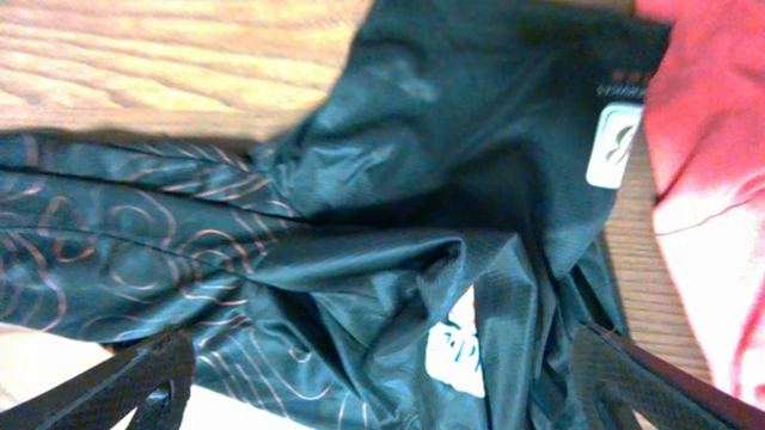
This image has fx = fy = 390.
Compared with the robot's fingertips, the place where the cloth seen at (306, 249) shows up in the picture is higher.
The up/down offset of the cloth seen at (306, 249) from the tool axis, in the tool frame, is 45 mm down.
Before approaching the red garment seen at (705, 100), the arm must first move 154 mm right and 44 mm up.
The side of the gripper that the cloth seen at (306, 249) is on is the left.
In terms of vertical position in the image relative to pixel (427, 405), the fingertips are further up.
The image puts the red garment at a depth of 181 mm.
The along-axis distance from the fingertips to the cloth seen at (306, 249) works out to 131 mm.
